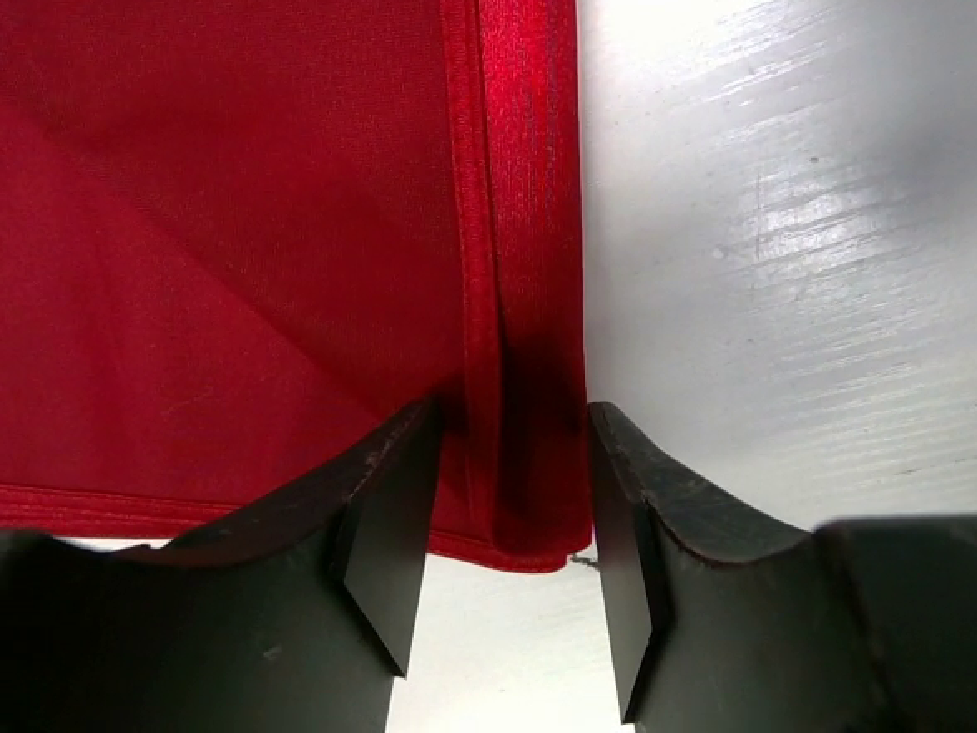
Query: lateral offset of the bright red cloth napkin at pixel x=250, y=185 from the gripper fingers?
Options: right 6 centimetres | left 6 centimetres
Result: left 6 centimetres
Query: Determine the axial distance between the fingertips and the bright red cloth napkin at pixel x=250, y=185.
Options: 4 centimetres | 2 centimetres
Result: 4 centimetres
